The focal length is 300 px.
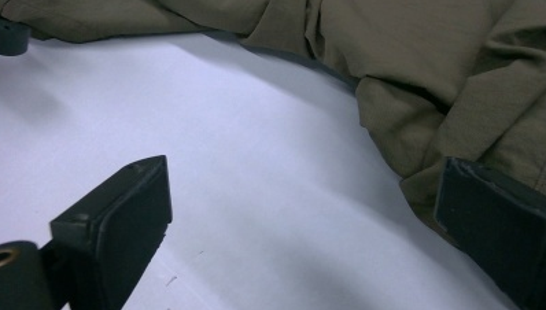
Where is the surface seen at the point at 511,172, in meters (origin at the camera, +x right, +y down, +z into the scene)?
(0.095, 0.007, 0.117)

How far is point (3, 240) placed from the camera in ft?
0.560

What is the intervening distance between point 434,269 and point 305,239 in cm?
6.3

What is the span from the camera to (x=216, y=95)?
210 millimetres

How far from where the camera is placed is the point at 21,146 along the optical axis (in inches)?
8.05

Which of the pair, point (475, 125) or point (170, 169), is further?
point (170, 169)

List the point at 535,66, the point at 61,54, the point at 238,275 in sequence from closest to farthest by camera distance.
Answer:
1. the point at 535,66
2. the point at 238,275
3. the point at 61,54

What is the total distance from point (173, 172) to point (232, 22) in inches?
4.65

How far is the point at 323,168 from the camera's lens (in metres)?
0.175

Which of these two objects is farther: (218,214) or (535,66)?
(218,214)

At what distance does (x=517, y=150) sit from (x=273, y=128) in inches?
4.89

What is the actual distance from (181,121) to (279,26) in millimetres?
92

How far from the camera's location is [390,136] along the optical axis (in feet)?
0.462

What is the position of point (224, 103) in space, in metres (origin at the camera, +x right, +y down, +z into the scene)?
(-0.033, -0.036, 0.206)

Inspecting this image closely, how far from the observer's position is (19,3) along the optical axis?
0.253 m

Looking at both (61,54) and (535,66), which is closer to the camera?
(535,66)

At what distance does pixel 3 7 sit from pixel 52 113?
121mm

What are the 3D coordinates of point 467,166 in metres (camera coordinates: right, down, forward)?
(0.053, 0.003, 0.080)

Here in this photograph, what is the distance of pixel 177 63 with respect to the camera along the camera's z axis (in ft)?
0.757

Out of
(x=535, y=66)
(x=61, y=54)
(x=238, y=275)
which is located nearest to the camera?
(x=535, y=66)

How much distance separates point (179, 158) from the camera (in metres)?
0.187

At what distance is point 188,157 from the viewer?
18.7 centimetres

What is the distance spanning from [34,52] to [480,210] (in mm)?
328
